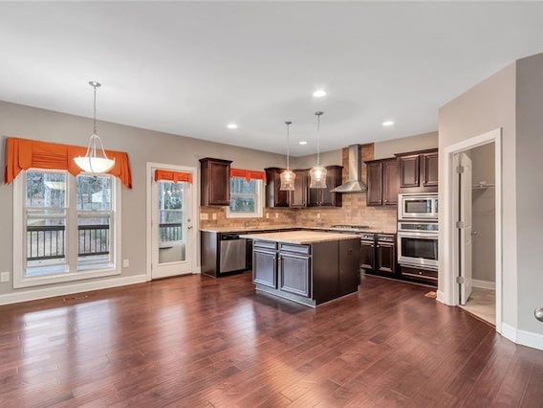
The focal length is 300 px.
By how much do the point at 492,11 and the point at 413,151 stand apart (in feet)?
11.0

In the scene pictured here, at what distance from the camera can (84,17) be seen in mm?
2213

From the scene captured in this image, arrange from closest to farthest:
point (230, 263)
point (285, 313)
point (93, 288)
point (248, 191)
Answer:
point (285, 313) < point (93, 288) < point (230, 263) < point (248, 191)

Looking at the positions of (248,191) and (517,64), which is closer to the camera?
(517,64)

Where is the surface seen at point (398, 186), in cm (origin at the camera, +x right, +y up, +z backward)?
(241, 34, -565)

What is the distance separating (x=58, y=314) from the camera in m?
3.61

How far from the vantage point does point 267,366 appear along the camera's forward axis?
2.46 metres

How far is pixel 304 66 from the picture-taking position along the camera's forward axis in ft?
9.79

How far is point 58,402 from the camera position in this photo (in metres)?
1.99

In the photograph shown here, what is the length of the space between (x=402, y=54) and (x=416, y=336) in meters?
2.78

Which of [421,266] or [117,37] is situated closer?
[117,37]

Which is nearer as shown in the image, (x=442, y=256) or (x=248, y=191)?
(x=442, y=256)

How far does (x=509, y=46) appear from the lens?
2.64 metres

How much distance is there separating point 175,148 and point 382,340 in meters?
4.70

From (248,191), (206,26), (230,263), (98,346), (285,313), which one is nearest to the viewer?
(206,26)

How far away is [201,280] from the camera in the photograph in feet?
17.9

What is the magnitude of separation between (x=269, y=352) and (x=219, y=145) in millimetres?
4695

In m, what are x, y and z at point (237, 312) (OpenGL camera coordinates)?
(-0.43, -1.37, -3.71)

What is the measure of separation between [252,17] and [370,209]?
5087 millimetres

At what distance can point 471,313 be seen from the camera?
3710mm

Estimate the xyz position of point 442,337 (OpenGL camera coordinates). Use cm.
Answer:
(174, -136, -304)

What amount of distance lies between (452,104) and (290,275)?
10.3 feet

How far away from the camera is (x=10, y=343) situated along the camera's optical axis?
2.84 metres
